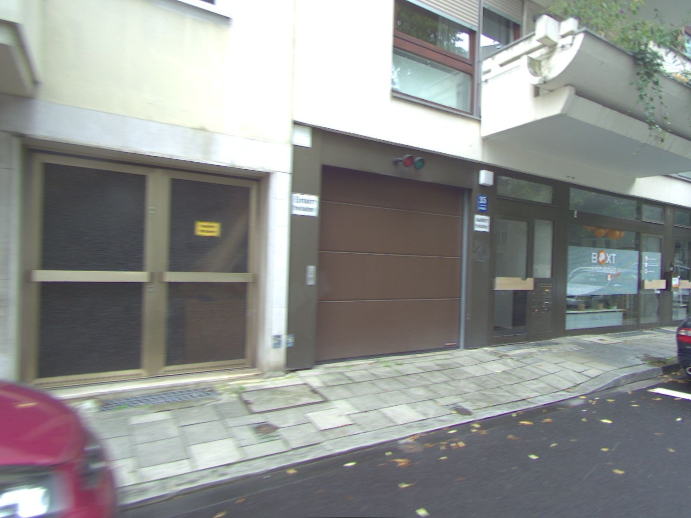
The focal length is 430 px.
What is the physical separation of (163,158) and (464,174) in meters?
4.25

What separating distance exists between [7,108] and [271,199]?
7.89 feet

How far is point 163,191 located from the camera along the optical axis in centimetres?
457

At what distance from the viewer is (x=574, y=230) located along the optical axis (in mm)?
16021

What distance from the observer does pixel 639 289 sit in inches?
374

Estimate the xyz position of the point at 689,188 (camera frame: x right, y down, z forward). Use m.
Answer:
(8.48, -1.67, 10.31)

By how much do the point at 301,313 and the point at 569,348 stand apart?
15.0ft

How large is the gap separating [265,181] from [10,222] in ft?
7.89

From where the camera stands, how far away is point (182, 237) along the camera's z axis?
473 cm

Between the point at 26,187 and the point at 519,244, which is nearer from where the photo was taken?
the point at 26,187

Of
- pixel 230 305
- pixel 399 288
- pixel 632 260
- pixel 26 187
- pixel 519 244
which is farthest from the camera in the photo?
pixel 632 260

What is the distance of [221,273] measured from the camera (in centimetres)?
480

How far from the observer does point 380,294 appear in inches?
236

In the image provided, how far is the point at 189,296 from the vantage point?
478cm

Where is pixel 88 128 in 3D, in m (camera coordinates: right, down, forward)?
(-2.36, -1.15, 3.97)

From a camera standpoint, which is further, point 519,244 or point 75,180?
point 519,244

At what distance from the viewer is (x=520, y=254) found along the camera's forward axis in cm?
832

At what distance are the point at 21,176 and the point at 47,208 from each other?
1.08ft

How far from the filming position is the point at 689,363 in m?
5.03

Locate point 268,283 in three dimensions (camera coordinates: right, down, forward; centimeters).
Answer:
(-87, 27, 485)

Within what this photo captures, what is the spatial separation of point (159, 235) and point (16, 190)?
4.07ft

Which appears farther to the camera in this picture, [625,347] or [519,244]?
[519,244]

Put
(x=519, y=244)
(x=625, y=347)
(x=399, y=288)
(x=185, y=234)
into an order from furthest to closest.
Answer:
(x=519, y=244) → (x=625, y=347) → (x=399, y=288) → (x=185, y=234)
